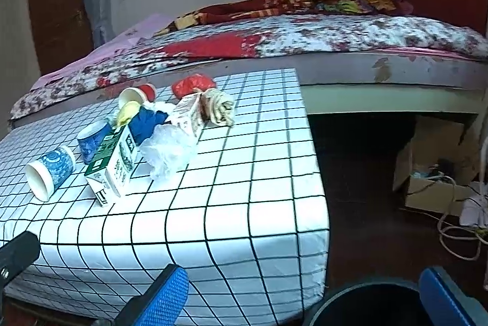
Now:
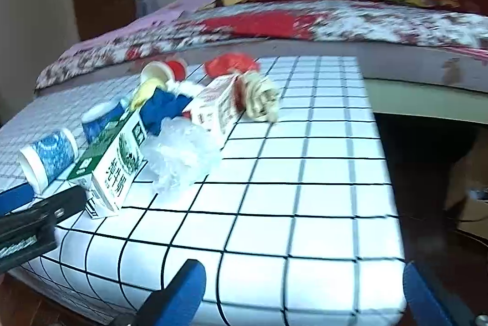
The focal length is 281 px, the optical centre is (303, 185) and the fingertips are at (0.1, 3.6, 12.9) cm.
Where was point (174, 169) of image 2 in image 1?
[165, 160]
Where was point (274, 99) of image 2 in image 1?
[230, 108]
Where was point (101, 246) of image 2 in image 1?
[114, 222]
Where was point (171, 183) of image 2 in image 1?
[165, 169]
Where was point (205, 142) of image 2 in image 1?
[186, 140]
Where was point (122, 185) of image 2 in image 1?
[124, 179]
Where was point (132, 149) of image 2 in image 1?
[127, 154]
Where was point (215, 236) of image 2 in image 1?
[199, 199]
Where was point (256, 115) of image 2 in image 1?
[218, 121]
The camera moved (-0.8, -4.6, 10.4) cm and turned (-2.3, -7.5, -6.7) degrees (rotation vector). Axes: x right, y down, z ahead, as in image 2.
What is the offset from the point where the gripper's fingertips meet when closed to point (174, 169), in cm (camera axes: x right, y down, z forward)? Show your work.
Same point in image 1: (165, 160)
Lens distortion: too large to triangulate
Depth ≈ 22.1 cm
Right of the camera ≈ -11.0 cm
Down from the camera ≈ -1.4 cm
From the fingertips = (right, down, depth) - fingertips = (-11.0, -1.4, 22.1) - (0.1, 3.6, 12.9) = (-11.1, -5.0, 9.2) cm
Is that point where the fingertips would close? no
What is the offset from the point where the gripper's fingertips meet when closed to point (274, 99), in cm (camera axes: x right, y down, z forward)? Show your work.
Same point in image 1: (230, 108)
Lens distortion: small
Corrected for the turn = (230, 108) rotated by (2.3, 7.5, 6.7) degrees = (277, 92)
Shift in y = 92 - 99 = -7 px, too small to triangulate
Depth ≈ 32.6 cm
Right of the camera ≈ -3.4 cm
Down from the camera ≈ -10.4 cm
From the fingertips = (right, down, depth) - fingertips = (-3.4, -10.4, 32.6) - (0.1, 3.6, 12.9) = (-3.5, -14.0, 19.7) cm
Is that point where the fingertips would close? no
